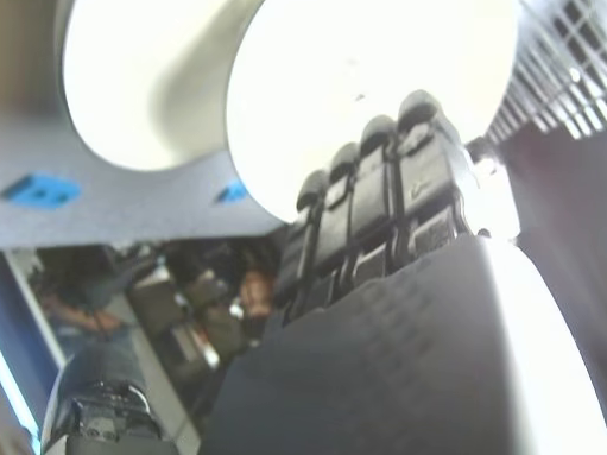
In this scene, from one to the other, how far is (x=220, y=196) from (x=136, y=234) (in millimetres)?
106

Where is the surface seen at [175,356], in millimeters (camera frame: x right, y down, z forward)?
(-797, 806, 2412)

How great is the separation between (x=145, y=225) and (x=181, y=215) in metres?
0.05

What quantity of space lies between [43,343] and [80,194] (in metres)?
0.35

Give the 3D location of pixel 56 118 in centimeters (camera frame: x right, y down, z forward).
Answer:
(-13.4, -5.9, 21.7)

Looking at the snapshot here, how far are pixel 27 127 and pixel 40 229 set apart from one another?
0.14m

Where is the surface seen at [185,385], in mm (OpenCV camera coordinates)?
(-730, 983, 2402)

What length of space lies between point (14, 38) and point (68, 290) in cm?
140.5

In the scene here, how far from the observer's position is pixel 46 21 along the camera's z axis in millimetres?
162

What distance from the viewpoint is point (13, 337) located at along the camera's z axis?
1.628 ft

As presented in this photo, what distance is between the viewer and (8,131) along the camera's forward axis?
0.21m

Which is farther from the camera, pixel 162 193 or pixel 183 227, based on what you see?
pixel 183 227

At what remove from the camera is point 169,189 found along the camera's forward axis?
0.39 metres

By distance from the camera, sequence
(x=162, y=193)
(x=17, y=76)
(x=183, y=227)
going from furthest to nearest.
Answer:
(x=183, y=227)
(x=162, y=193)
(x=17, y=76)

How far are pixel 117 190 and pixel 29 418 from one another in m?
0.34

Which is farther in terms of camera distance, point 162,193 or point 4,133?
point 162,193

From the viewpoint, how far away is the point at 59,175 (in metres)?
0.27

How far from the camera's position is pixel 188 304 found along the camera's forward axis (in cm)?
245.7

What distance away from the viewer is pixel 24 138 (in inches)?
8.54

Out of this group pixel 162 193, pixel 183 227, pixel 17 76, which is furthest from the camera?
pixel 183 227

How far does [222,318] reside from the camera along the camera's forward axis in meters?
2.49

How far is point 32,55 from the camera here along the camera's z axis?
172 mm
